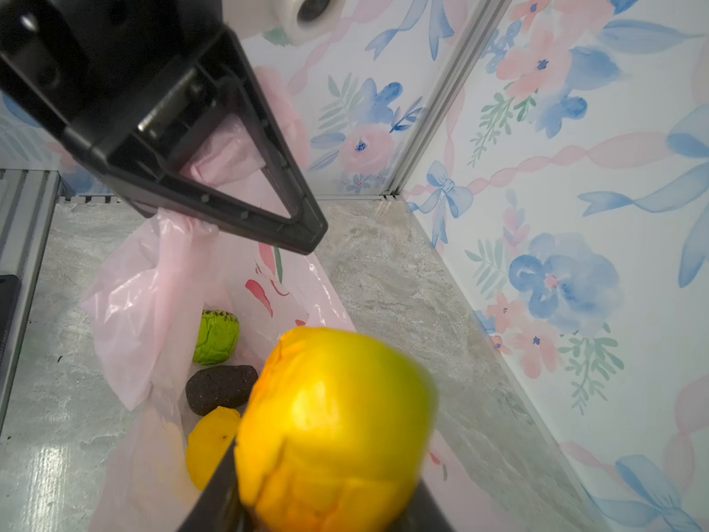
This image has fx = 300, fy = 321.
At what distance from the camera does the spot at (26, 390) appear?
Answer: Around 287mm.
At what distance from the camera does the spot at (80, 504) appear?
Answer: Around 260mm.
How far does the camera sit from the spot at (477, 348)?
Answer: Around 582mm.
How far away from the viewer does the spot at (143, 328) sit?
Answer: Around 119mm.
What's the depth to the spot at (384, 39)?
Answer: Around 534mm.
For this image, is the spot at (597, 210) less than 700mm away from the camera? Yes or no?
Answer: Yes.
